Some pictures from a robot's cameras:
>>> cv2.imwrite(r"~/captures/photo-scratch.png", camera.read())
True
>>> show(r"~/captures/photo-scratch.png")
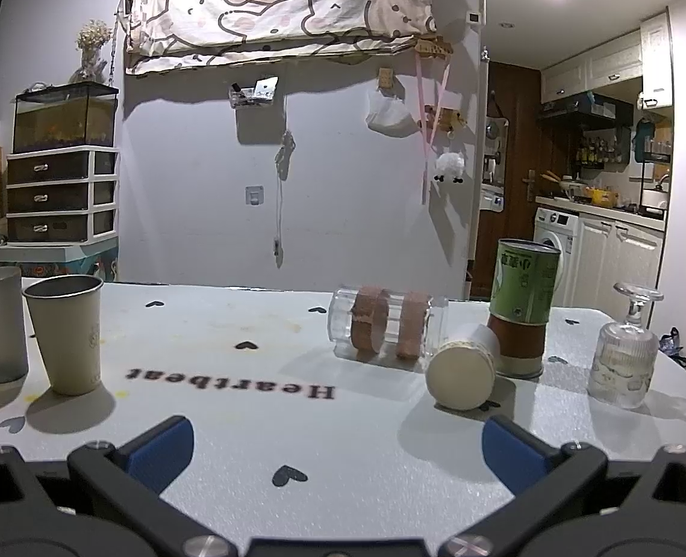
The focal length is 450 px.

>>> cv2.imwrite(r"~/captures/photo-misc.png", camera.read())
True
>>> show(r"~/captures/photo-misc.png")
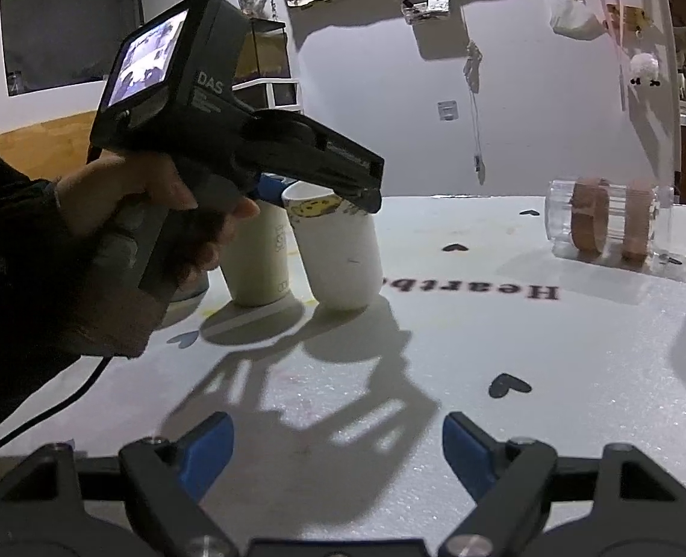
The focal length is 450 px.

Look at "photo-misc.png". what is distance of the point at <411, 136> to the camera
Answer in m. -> 1.284m
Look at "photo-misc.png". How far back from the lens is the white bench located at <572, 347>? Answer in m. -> 0.260m
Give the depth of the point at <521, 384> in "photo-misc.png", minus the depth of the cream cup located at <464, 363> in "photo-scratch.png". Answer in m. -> -0.150m
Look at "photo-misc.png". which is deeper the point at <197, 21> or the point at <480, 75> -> The point at <480, 75>
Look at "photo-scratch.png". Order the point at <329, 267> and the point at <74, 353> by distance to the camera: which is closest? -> The point at <74, 353>
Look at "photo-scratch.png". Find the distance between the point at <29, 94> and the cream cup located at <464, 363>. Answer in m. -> 1.447m
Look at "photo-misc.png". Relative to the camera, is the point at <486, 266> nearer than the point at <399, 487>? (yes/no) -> No
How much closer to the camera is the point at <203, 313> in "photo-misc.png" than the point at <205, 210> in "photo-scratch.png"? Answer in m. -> 0.941m
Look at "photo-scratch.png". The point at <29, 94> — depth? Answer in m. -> 1.065m
